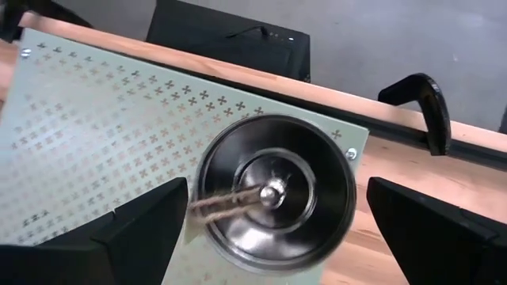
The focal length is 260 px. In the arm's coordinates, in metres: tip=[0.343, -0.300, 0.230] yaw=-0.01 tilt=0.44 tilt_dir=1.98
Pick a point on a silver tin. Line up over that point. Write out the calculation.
Silver tin: at (272, 194)
Spot straight below the gripper: (296, 175)
Error right in the picture ≈ -0.016 m
Error up in the picture ≈ -0.013 m
Picture right, in the arm's axes = (cos(yaw), sin(yaw)) = (cos(-0.01), sin(-0.01)) = (1.000, -0.010)
Picture up, in the arm's axes = (-sin(yaw), cos(yaw)) = (0.010, 1.000)
Move = error right · picture right + error up · picture up = -0.016 · (1.000, -0.010) + (-0.013) · (0.010, 1.000) = (-0.016, -0.013) m
Goal = tip + move = (0.343, -0.300) + (-0.016, -0.013) = (0.327, -0.313) m
Length of the move = √((-0.016)² + (-0.013)²) = 0.021 m
Already lined up (within 0.02 m)? 0.021 ≥ 0.02, so no
